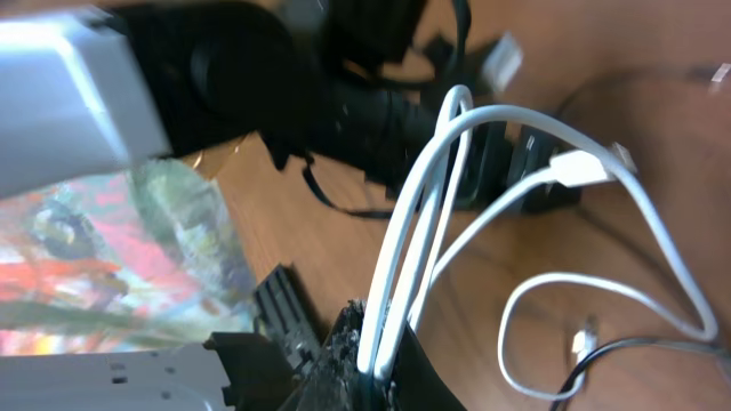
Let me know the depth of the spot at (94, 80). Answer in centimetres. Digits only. 12.1
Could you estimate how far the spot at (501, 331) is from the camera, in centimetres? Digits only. 32.9
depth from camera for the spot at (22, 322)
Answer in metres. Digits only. 0.779
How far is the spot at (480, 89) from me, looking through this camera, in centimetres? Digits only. 25.7
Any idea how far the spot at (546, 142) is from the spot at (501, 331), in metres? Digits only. 0.190
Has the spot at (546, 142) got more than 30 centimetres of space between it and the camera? nope
